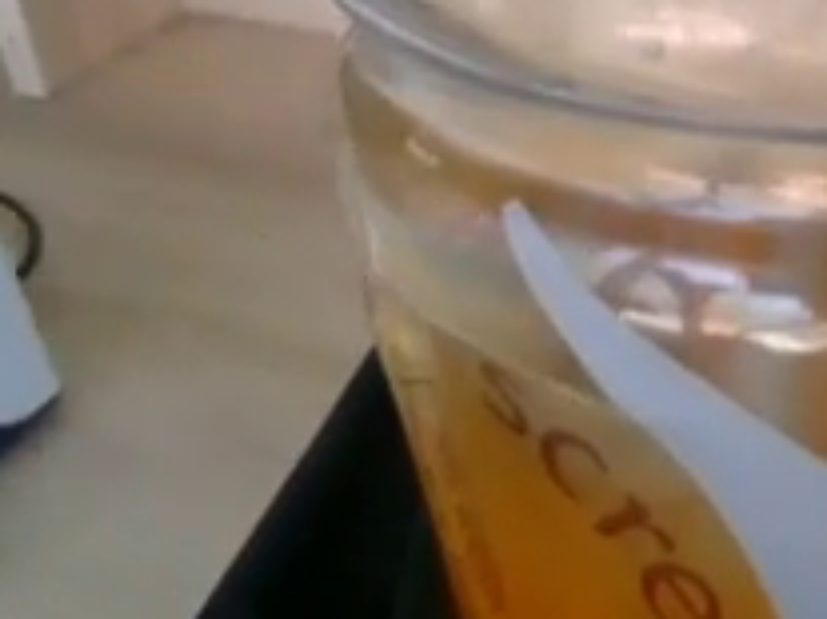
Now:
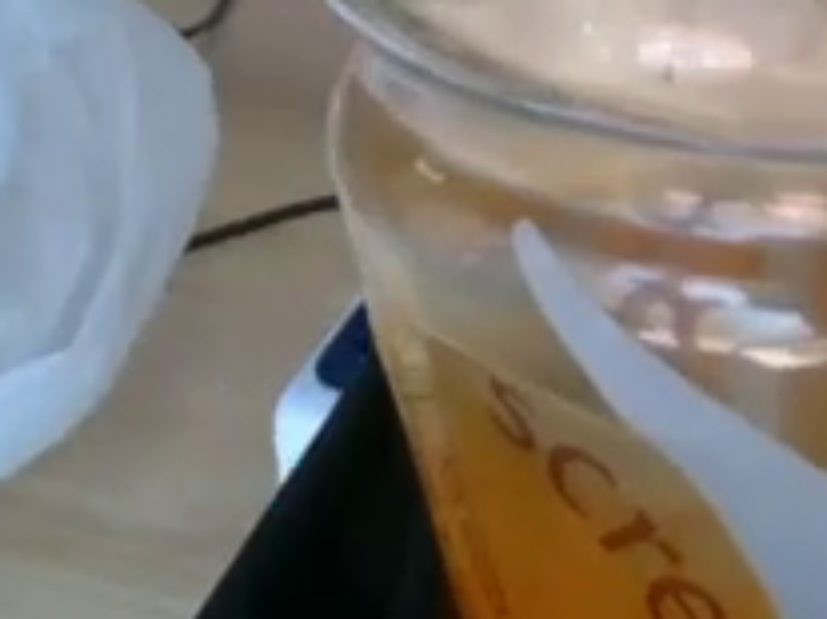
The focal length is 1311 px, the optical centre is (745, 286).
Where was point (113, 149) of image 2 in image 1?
out of view
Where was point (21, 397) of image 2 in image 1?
out of view
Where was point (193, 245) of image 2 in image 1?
out of view
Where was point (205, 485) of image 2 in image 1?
out of view
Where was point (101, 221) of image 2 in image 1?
out of view
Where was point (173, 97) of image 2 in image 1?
out of view
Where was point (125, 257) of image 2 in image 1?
out of view
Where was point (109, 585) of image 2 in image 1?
out of view
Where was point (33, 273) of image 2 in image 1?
out of view
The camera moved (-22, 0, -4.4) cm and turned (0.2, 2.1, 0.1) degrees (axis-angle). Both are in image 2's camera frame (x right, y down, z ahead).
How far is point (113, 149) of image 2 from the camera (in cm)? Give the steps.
Match in image 1: out of view, so can't triangulate
Depth ≈ 34.7 cm
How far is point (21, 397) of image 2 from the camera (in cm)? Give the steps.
Match in image 1: out of view, so can't triangulate
Depth ≈ 32.9 cm
